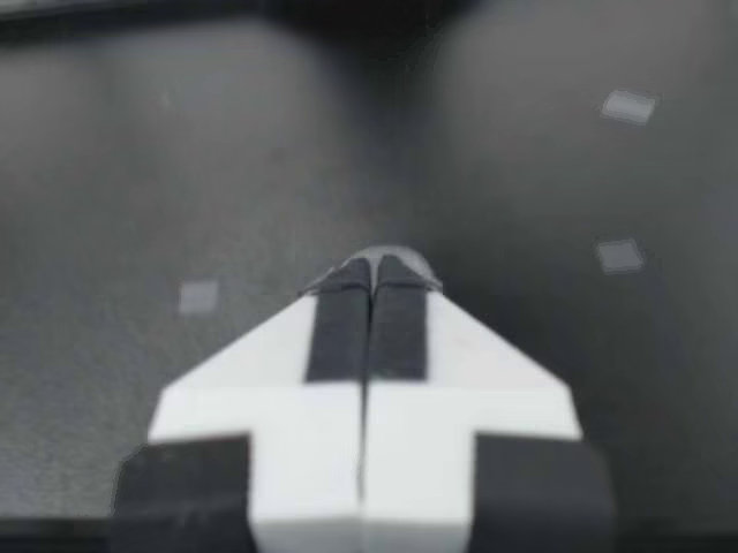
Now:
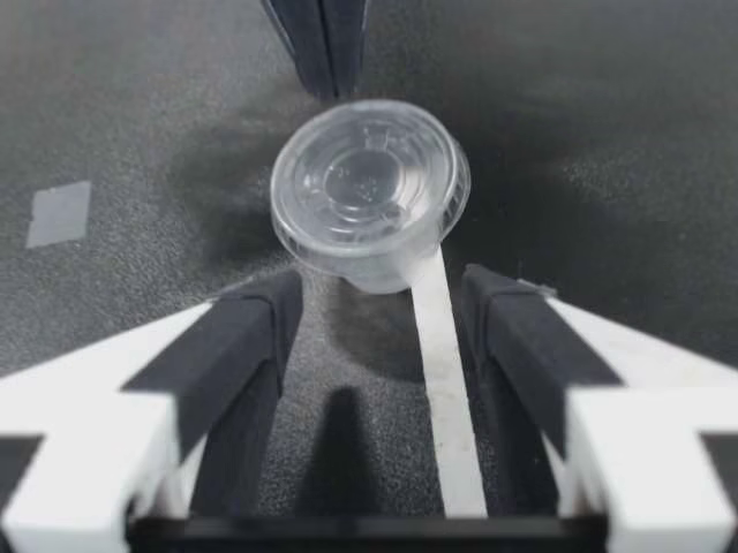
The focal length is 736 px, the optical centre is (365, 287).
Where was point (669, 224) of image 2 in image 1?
[535, 322]
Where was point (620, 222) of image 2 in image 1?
[511, 320]
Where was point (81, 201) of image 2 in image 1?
[212, 289]
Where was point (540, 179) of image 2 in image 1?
[471, 296]
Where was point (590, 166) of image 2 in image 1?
[498, 291]
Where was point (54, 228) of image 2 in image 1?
[195, 304]
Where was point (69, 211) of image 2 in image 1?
[204, 295]
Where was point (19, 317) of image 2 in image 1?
[174, 348]
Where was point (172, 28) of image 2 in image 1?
[266, 200]
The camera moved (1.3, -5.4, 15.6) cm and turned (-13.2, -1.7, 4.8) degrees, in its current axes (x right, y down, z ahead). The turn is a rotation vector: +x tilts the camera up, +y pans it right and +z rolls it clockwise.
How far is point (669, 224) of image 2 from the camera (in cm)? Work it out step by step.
In image 1: (535, 322)
Lens distortion: small
Without the rotation = (535, 322) rotated by (13.2, 1.7, -4.8) degrees = (557, 135)
Disparity in x = 557 - 669 = -112 px
Pixels from centre = 557 - 365 = 192 px
Depth = (focal length * move right - pixels from centre * move ahead) / disparity = (736 * 1.3 - 192 * 15.6) / (-112) = (956.8 - 2995.2) / (-112) = -2038.4 / (-112) = 18.2 cm
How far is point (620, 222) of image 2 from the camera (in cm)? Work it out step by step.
In image 1: (511, 320)
Lens distortion: small
Without the rotation = (511, 320) rotated by (13.2, 1.7, -4.8) degrees = (532, 135)
Disparity in x = 532 - 620 = -88 px
Pixels from centre = 532 - 365 = 167 px
Depth = (focal length * move right - pixels from centre * move ahead) / disparity = (736 * 1.3 - 167 * 15.6) / (-88) = (956.8 - 2605.2) / (-88) = -1648.4 / (-88) = 18.7 cm
